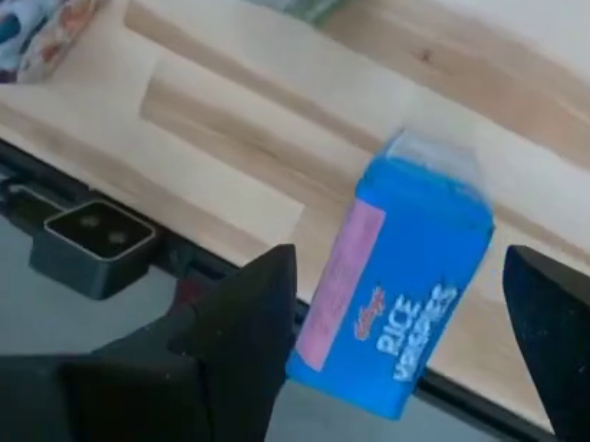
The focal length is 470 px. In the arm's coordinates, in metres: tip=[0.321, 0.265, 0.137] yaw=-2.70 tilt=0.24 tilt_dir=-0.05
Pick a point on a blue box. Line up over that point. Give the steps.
Blue box: pixel (326, 313)
Going straight down, the gripper lands at: (410, 237)
Offset right in the image: about -0.024 m
Offset up in the image: about -0.025 m
Image right, in the arm's axes = (cos(yaw), sin(yaw)) = (cos(-2.70), sin(-2.70)) = (-0.904, -0.427)
Image up, in the arm's axes = (-sin(yaw), cos(yaw)) = (0.427, -0.904)
Move = offset right * image right + offset up * image up = -0.024 * (-0.904, -0.427) + (-0.025) * (0.427, -0.904) = (0.011, 0.033) m
Target = tip + move = (0.321, 0.265) + (0.011, 0.033) = (0.332, 0.298) m
Distance to move = sqrt(0.011^2 + 0.033^2) = 0.035 m
Lined up before the move (within 0.02 m)? 0.035 >= 0.02, so no
